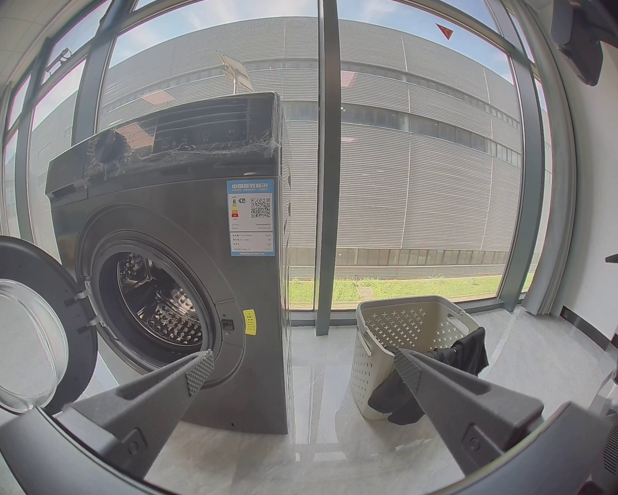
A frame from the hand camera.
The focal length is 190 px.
The point at (341, 351) is at a depth of 86.3 centimeters.
Between the point at (380, 396) and the point at (233, 188), the lens is nearest to the point at (233, 188).
Of the two, the point at (238, 309) and the point at (347, 315), the farther is the point at (347, 315).
By my estimate, the point at (205, 129) is 22.7 centimeters from the camera.
The point at (221, 196) sits 25.8 centimeters from the camera.
The segment joining the point at (233, 188) and the point at (380, 396) has a length of 55.2 centimeters.
The distance separating the point at (221, 196) and the point at (347, 315) is roughly 99.2 centimeters.
